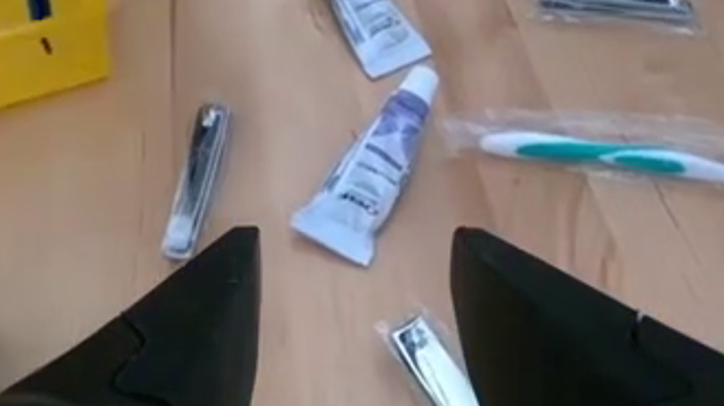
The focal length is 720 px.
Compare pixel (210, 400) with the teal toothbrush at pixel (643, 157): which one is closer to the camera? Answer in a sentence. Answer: Between the teal toothbrush at pixel (643, 157) and pixel (210, 400), the nearer to the camera turns out to be pixel (210, 400).
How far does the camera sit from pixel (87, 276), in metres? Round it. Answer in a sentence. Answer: Pixel (87, 276) sits 0.29 metres from the camera.
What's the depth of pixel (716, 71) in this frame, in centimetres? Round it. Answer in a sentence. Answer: The camera sees pixel (716, 71) at a depth of 37 centimetres.
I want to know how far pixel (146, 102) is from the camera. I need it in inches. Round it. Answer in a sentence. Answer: The camera is separated from pixel (146, 102) by 14 inches.
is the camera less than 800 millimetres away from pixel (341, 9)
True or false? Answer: True.
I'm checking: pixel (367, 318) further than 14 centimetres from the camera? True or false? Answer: True.
